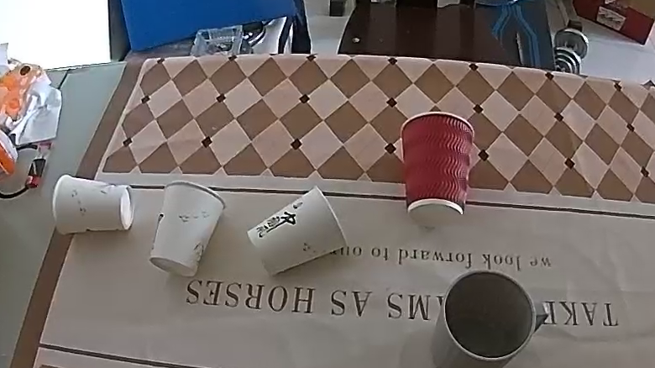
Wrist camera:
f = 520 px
**Which half of the photo would you search to find the red ribbed paper cup, left or right?**
right

**Cropping away the half of the image without the grey mug, which half would be kept, right or left?**
right

**Would nudging the camera leftward bring the red ribbed paper cup closer to the middle of the view?**
no

